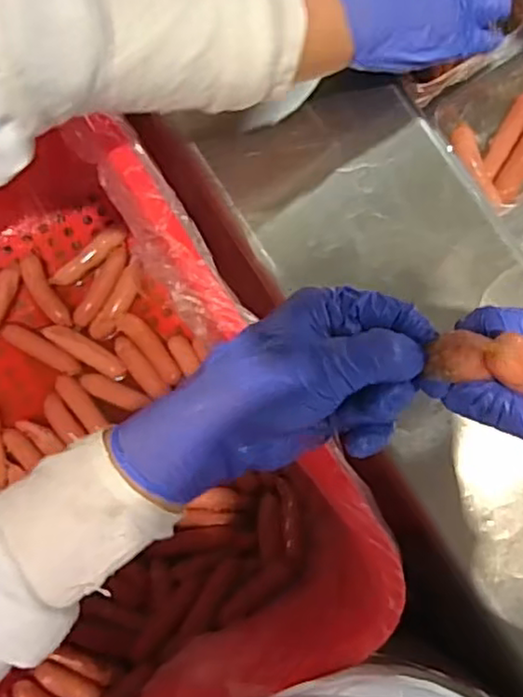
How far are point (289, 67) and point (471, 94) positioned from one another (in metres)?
0.213

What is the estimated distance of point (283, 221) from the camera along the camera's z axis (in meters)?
0.485

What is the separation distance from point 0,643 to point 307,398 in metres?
0.183

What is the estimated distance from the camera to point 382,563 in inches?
16.09

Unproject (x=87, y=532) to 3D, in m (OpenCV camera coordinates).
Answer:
(-0.075, 0.083, 0.297)

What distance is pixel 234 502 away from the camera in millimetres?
664

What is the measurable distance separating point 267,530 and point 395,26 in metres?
0.459

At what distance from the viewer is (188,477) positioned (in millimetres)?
293

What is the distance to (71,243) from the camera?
0.725 meters

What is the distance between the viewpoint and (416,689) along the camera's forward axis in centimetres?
34.3

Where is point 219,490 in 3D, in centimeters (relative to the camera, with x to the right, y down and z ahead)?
(-3.9, 14.6, 66.6)

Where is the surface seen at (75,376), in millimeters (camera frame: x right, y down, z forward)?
(-189, 30, 695)

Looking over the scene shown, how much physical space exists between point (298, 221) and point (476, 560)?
10.79 inches

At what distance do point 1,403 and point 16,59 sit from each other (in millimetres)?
424

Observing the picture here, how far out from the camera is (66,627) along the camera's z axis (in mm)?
329

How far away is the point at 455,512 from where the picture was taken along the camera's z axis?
0.447 metres

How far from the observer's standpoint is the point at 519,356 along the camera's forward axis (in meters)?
0.262
